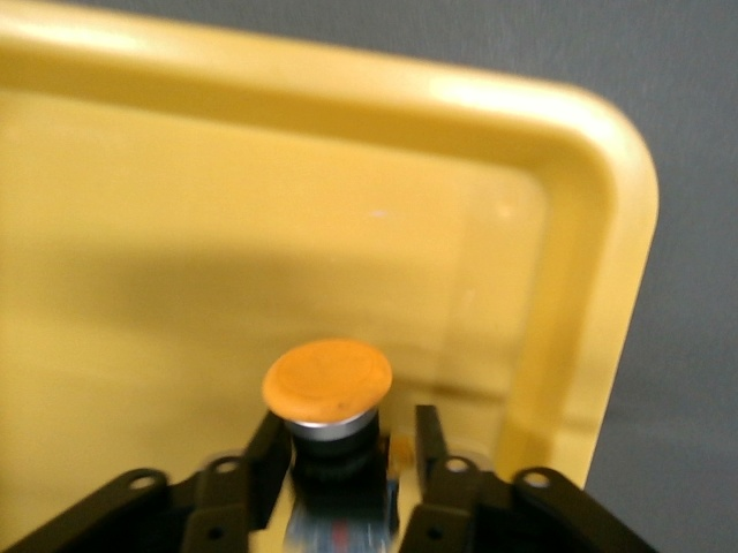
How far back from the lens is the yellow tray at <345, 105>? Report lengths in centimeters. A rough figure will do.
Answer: I'd say 14 cm.
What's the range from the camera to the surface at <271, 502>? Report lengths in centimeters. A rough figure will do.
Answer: Its depth is about 13 cm.
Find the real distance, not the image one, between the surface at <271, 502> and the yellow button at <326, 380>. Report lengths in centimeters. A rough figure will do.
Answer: About 4 cm apart.
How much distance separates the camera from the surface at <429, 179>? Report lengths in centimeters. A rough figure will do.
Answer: Its depth is about 16 cm.
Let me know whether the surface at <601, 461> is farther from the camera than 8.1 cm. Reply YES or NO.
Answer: YES
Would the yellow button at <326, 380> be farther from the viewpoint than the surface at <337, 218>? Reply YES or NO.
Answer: NO
